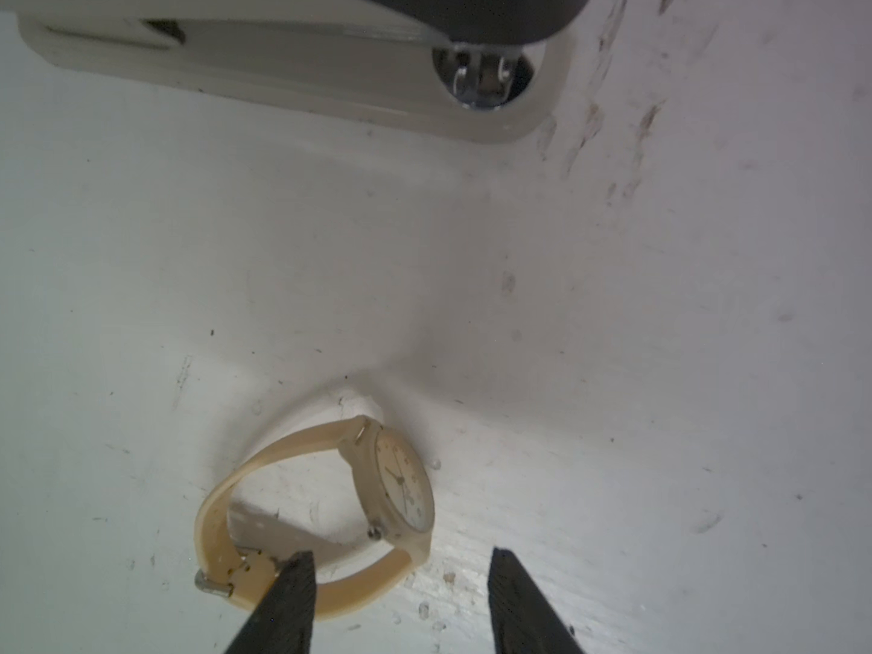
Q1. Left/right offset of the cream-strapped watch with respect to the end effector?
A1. Left: 0.3cm.

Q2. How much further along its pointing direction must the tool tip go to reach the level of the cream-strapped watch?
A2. 1.8cm.

